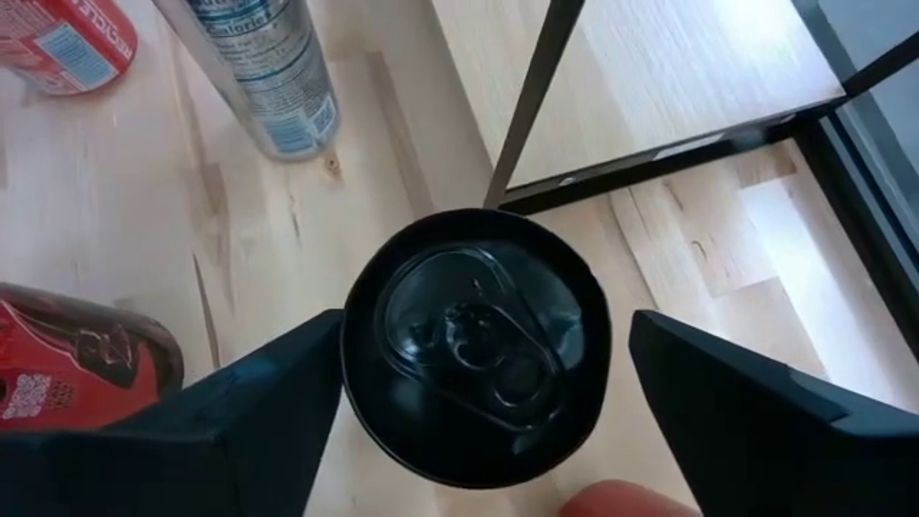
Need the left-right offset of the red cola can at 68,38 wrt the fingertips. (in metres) 0.205 m left
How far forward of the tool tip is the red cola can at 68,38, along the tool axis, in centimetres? 15.9 cm
